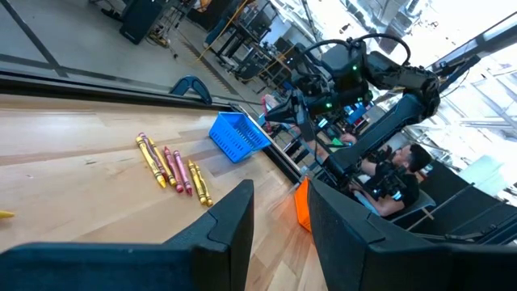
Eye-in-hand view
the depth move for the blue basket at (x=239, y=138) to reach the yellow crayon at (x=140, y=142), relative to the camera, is closer
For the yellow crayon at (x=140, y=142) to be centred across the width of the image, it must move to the right.
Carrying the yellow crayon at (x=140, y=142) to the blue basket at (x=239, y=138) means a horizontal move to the right in the frame.
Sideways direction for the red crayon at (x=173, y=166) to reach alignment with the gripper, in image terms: right.
